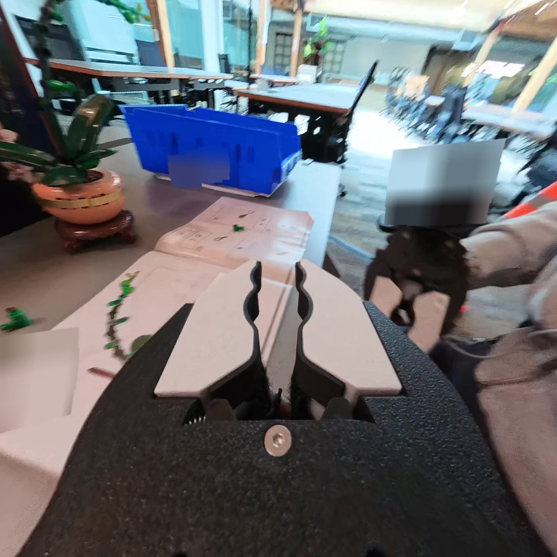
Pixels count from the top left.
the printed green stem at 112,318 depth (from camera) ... 206mm
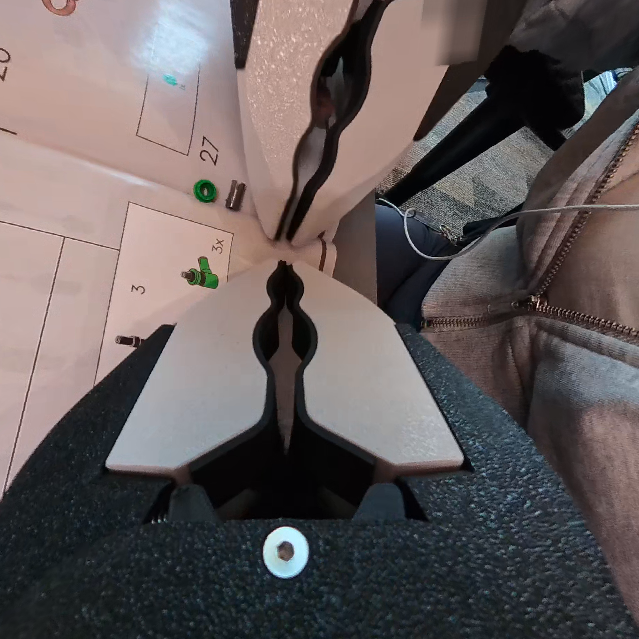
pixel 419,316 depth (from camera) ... 270mm
